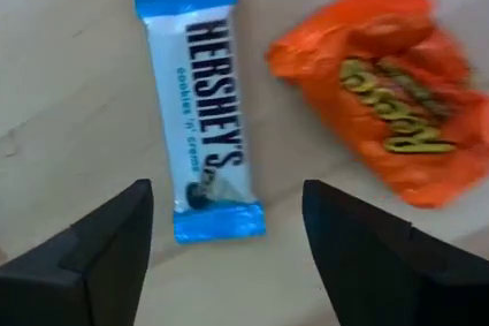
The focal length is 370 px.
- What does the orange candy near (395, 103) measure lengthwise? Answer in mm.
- 80 mm
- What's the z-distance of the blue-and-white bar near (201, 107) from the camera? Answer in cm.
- 12.8 cm
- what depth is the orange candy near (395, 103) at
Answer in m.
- 0.120 m
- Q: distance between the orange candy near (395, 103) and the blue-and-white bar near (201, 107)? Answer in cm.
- 6.3 cm
